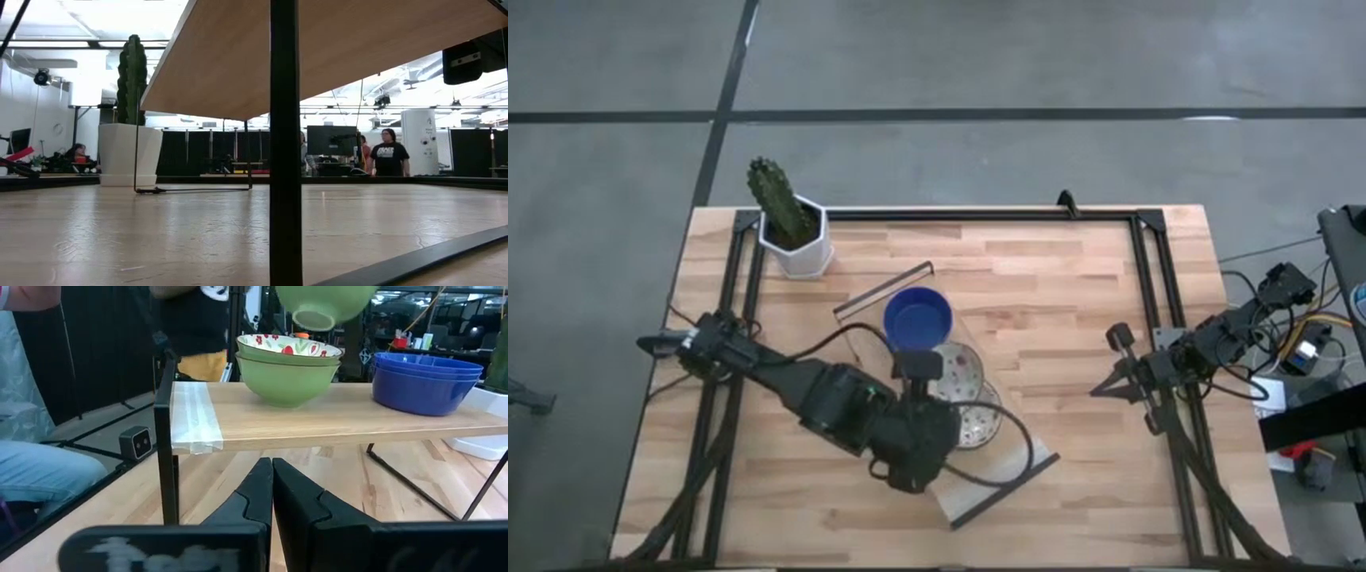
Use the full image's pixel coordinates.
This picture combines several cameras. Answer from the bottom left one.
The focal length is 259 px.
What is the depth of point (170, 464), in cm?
20.6
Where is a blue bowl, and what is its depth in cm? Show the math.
Position in the image: (429, 380)
Edge pixels: (421, 414), (425, 376)
Apparent size = √((425 − 421)² + (414 − 376)²) = 38 px
Real size ≈ 4.5 cm
Distance = focal length × real size ÷ apparent size = 259 × 4.5 ÷ 38 = 30.7 cm
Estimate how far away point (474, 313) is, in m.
3.13
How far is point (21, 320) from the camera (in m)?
1.81
